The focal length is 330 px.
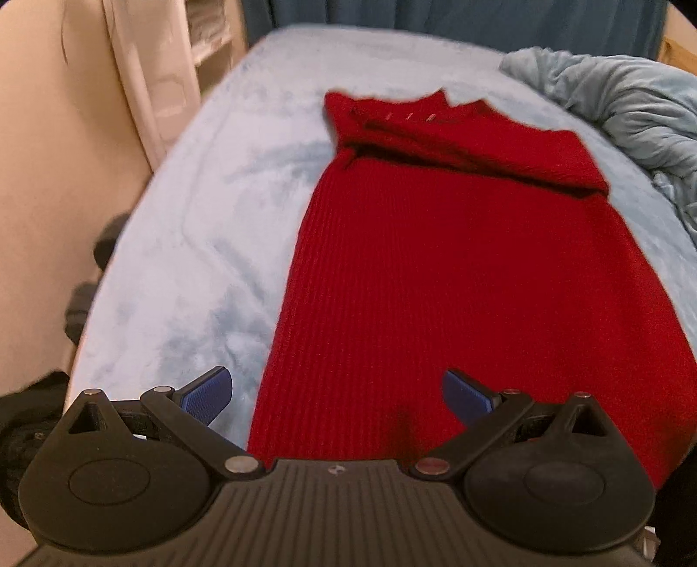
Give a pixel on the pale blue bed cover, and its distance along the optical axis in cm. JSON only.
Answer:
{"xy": [196, 244], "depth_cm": 28.5}

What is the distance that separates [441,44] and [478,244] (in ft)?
3.712

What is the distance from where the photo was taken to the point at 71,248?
0.614 meters

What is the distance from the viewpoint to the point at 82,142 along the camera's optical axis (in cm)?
59.5

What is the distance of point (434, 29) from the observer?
0.984 metres

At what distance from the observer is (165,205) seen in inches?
12.80

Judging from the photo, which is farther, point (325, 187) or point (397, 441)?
point (325, 187)

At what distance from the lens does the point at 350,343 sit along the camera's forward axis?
220 millimetres

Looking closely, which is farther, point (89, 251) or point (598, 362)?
point (89, 251)

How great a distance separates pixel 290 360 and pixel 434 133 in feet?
1.058

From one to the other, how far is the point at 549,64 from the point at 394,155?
33.69 inches

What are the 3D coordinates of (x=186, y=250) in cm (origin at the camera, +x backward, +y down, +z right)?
(-28.1, -4.0, -14.6)

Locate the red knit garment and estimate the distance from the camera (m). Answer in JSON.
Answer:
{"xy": [458, 271], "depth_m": 0.271}

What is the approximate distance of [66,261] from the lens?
59.5cm

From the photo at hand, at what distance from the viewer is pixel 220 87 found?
55.1 cm

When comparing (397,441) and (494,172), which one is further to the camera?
(494,172)

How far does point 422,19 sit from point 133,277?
4.660ft

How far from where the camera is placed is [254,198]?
32.4cm

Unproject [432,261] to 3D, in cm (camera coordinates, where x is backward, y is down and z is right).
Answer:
(-27.6, -2.7, 8.0)
